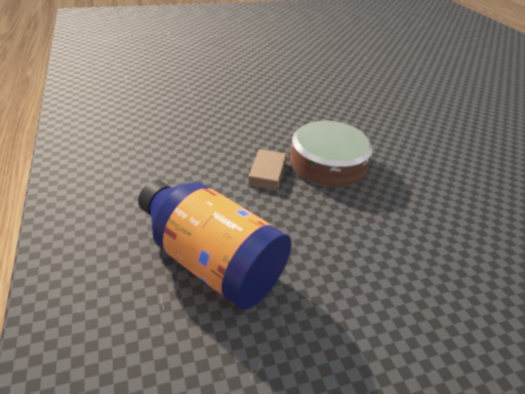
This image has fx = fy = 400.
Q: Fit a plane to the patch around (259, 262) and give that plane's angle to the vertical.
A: Approximately 1°.
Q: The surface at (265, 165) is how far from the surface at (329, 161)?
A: Approximately 6.8 centimetres.
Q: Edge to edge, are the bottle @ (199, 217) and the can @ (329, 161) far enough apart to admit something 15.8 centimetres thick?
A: No.
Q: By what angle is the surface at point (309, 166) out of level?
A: Approximately 90°.
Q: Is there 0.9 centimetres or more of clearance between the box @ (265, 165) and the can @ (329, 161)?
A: No.
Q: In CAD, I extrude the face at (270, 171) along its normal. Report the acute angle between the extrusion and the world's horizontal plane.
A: Approximately 90°.
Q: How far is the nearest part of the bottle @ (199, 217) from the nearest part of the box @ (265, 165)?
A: Approximately 6.8 centimetres.
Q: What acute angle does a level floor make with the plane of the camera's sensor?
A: Approximately 49°.
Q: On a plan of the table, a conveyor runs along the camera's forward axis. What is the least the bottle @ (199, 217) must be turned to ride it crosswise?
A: Approximately 39°.
